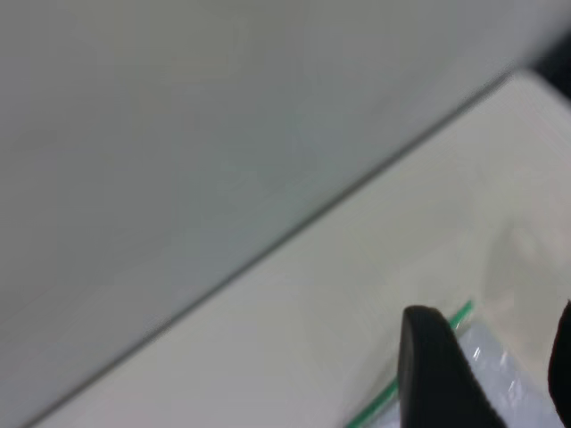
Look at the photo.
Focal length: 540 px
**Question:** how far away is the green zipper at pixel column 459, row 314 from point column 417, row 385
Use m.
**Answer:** 0.600 m

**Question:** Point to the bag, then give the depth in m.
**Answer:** column 500, row 375, 0.630 m

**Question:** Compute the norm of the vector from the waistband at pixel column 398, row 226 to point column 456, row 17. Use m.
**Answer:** Can't see any waistband

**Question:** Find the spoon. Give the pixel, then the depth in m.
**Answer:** No spoon in view

